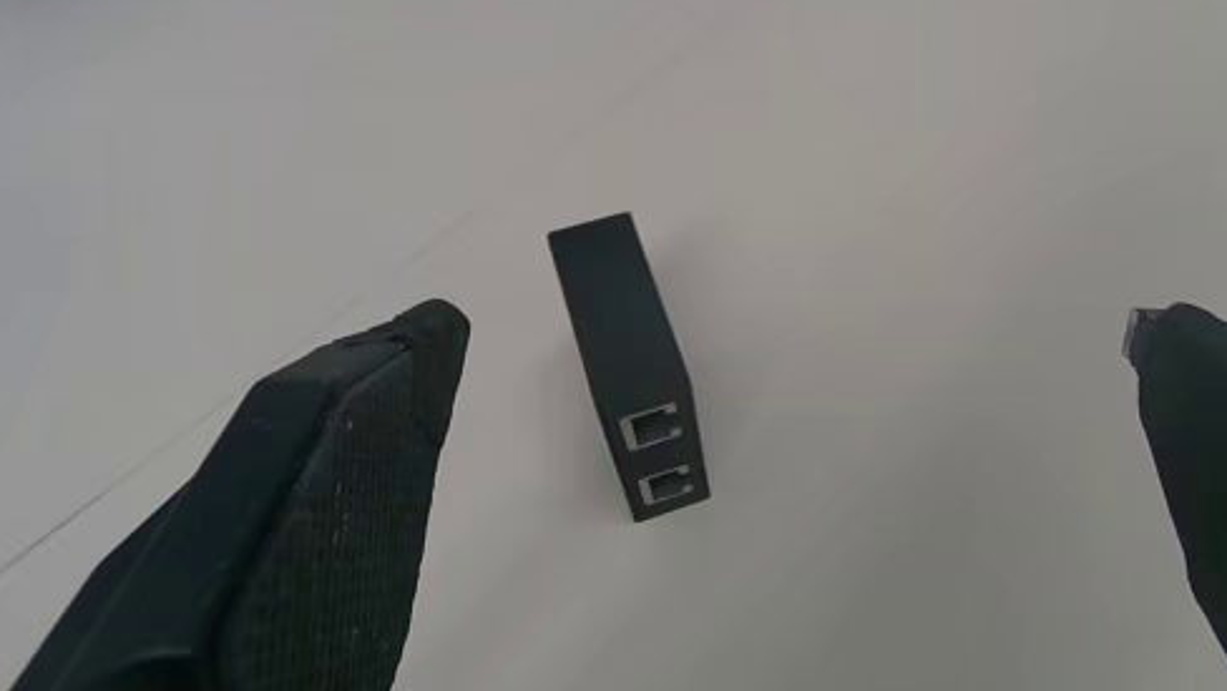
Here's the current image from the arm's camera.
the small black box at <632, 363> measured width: 0.017 m.
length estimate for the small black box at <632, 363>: 0.060 m.
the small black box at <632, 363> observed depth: 0.179 m.
